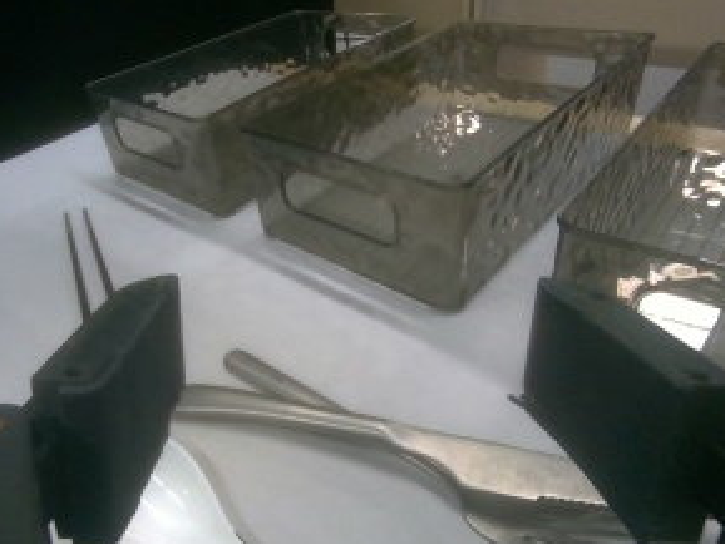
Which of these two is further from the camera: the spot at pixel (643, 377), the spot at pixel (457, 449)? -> The spot at pixel (457, 449).
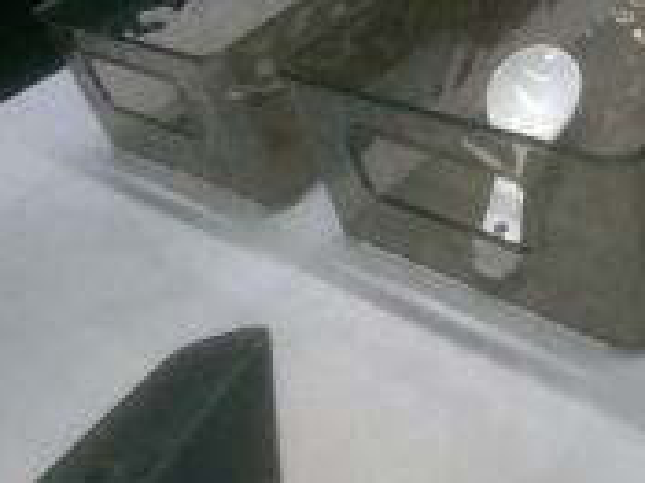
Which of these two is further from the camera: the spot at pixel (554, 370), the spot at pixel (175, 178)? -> The spot at pixel (175, 178).
